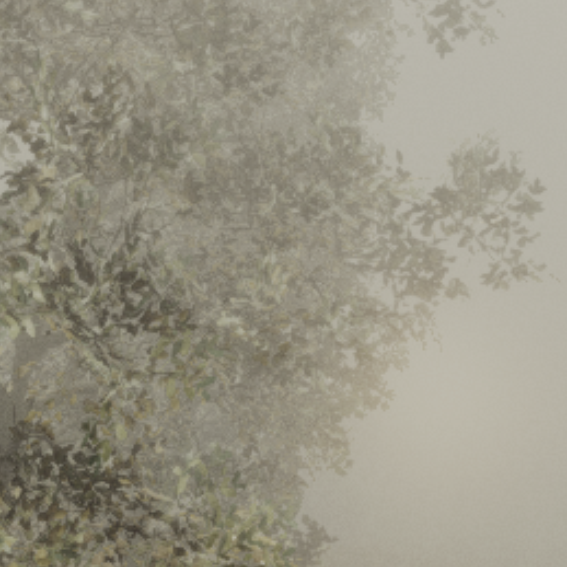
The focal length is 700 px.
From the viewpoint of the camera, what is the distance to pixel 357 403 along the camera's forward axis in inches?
599

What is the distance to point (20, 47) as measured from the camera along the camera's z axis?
7.18 m

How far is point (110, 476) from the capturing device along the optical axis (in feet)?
25.7

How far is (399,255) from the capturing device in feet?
41.0

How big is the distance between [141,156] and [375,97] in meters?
9.30

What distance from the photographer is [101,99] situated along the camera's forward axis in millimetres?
8396

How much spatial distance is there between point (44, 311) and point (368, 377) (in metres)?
10.1

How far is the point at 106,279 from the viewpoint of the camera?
603 centimetres

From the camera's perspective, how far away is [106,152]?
725 cm

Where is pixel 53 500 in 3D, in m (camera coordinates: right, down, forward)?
(-2.61, 2.31, 8.12)

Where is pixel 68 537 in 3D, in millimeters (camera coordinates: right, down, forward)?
(-2410, 2674, 8084)

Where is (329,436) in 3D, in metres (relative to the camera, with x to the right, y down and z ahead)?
(0.84, 3.00, 15.75)

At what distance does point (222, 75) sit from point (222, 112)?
24.6 ft

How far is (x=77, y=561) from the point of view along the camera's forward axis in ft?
26.1
